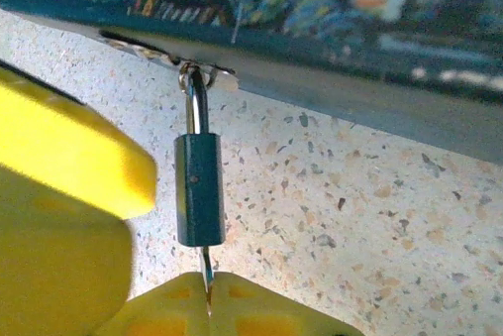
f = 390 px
**Question:** What lateral correction lines the TCP up with the padlock near x=201, y=190? Report lengths in mm.
**Answer:** left: 2 mm

**Question:** What's the hand-relative offset to the hasp near x=204, y=75? Report lengths in mm.
**Answer:** left: 1 mm, up: 49 mm, forward: 18 mm

**Question:** What is the vertical displacement of the key near x=206, y=275 from the gripper axis in the gripper's frame? Report lengths in mm.
**Answer:** up: 8 mm

**Question:** How far left/right must the TCP travel to sit in line with the key near x=206, y=275? Report lengths in mm.
**Answer:** left: 1 mm

**Question:** In the eye-in-hand camera, how far vertically is the padlock near x=201, y=190 from the gripper's approach line? Report lengths in mm.
**Answer:** up: 28 mm

